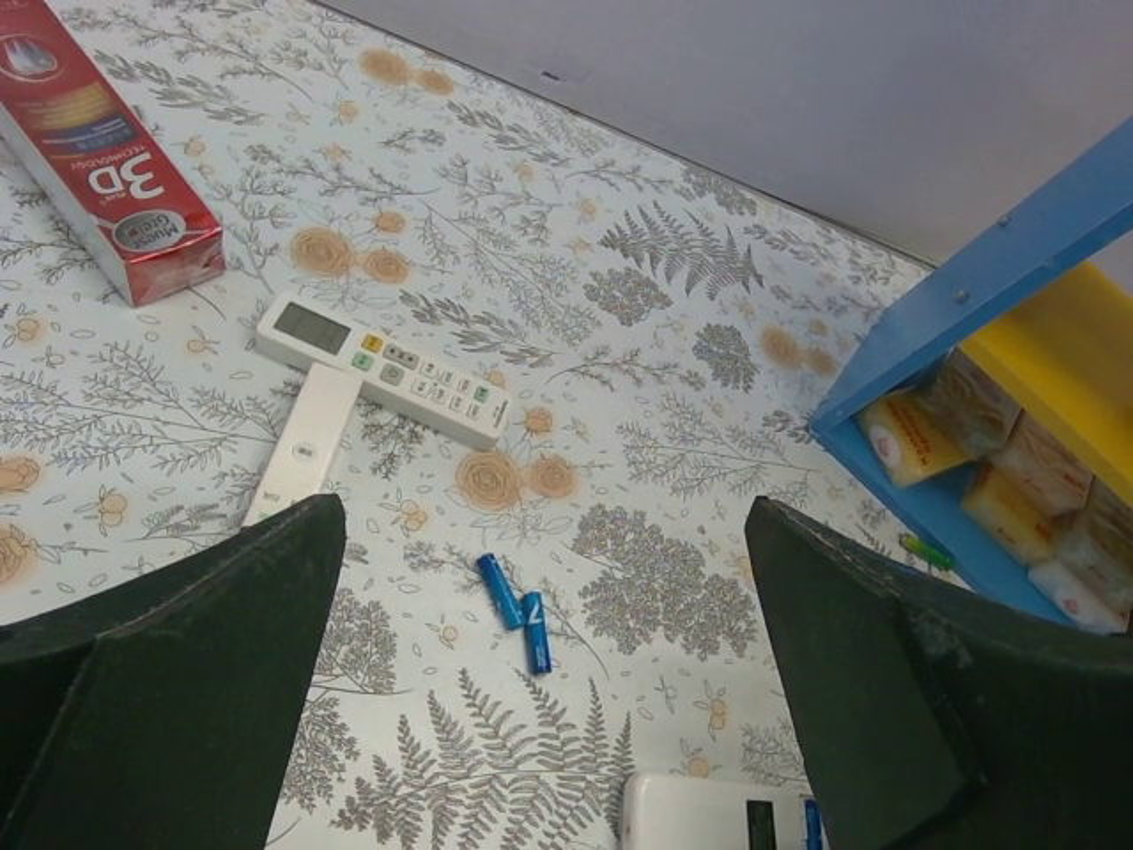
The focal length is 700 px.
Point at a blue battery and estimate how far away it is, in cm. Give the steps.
Location: (533, 602)
Edges: (530, 592), (542, 674)
Span in pixels = √((542 - 530)² + (674 - 592)²) = 83 px
Actual span ≈ 4.3 cm
Distance = focal length × actual span / span in pixels = 700 × 4.3 / 83 = 36.3 cm
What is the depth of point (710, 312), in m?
0.552
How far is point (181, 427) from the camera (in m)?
0.357
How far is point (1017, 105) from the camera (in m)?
0.584
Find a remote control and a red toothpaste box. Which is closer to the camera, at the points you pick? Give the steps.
Remote control: at (408, 379), depth ≈ 39.9 cm
Red toothpaste box: at (151, 234), depth ≈ 36.0 cm
Comparison: 36.0 < 39.9
Answer: red toothpaste box
